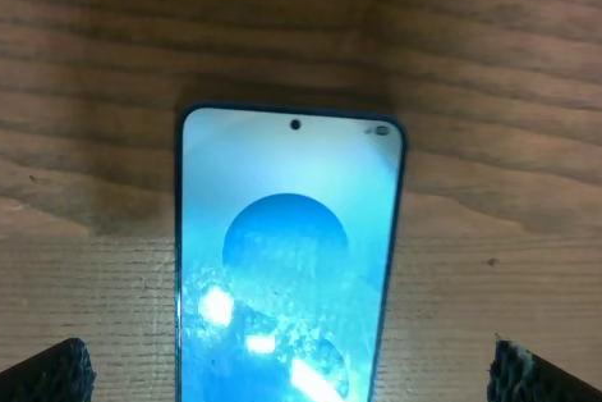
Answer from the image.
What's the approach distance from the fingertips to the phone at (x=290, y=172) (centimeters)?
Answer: 6.0
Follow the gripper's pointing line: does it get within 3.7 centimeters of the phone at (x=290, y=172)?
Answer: yes
